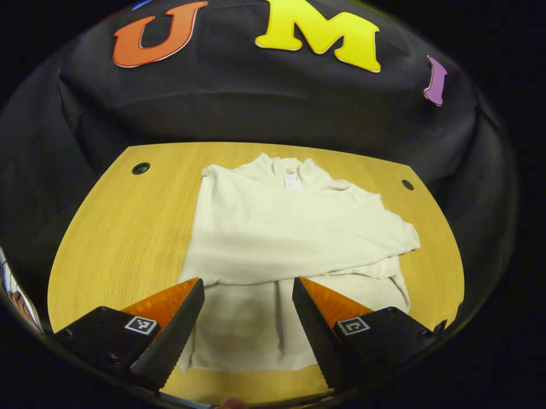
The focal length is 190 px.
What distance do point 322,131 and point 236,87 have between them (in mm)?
244

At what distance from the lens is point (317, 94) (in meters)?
0.331

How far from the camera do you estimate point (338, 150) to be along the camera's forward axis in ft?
1.546

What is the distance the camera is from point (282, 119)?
394 mm

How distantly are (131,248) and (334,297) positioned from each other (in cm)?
29.1

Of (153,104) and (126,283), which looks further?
(153,104)

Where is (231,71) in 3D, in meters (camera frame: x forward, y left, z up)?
(0.283, 0.078, 0.324)

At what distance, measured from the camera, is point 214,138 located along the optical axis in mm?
429

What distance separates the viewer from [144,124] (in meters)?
0.361

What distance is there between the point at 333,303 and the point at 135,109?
584 mm

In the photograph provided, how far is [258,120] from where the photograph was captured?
396mm

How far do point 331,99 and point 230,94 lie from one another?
0.757 feet

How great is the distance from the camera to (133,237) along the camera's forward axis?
23.1 centimetres

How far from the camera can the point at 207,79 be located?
294mm

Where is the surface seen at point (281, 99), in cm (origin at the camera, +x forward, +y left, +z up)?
(34.6, -2.7, 26.9)

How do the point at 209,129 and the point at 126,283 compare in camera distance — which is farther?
the point at 209,129

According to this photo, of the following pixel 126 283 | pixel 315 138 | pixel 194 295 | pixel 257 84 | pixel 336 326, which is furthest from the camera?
pixel 315 138

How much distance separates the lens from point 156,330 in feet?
0.180

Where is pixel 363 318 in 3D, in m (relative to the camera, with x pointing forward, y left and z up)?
(0.070, -0.051, -0.068)

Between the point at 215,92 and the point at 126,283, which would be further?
the point at 215,92

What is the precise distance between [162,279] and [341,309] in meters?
0.227

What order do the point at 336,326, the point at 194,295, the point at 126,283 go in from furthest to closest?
the point at 126,283 > the point at 194,295 > the point at 336,326

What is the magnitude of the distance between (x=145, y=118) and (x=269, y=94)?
33.0cm
